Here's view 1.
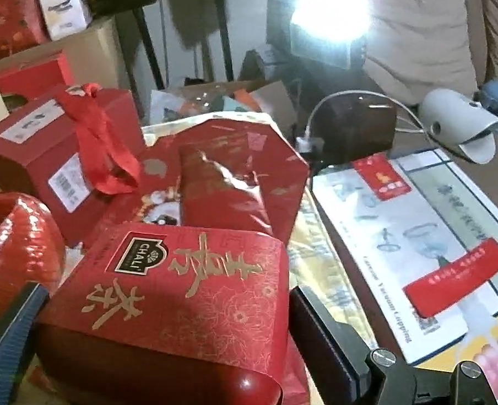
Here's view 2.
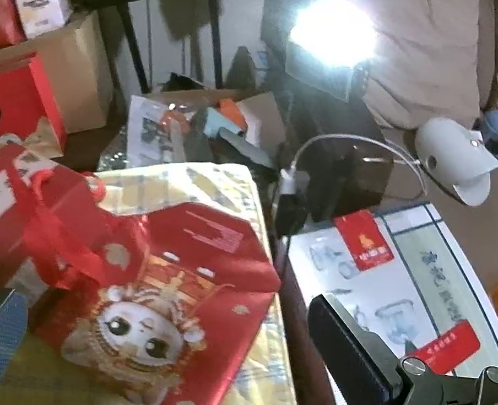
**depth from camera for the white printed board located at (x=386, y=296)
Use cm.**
38.6

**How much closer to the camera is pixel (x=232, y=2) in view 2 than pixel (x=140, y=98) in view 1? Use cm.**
15.1

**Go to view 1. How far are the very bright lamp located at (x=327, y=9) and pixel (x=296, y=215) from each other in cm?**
50.2

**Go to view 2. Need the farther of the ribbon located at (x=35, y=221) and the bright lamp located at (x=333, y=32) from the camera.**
bright lamp

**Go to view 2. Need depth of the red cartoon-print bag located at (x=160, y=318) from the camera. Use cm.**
24.2

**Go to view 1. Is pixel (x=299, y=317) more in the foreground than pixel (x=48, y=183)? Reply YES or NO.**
YES.

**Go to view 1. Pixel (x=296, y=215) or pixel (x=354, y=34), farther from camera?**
pixel (x=354, y=34)

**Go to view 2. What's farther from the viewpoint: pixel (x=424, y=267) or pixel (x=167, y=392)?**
pixel (x=424, y=267)

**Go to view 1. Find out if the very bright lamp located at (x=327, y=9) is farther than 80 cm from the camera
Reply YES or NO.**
NO.

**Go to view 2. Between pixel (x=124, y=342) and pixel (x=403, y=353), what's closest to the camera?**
pixel (x=124, y=342)

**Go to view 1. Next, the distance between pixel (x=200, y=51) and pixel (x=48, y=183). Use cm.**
100.5

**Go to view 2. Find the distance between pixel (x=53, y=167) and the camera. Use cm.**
23.8

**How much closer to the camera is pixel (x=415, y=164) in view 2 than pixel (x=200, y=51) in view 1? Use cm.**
38.5

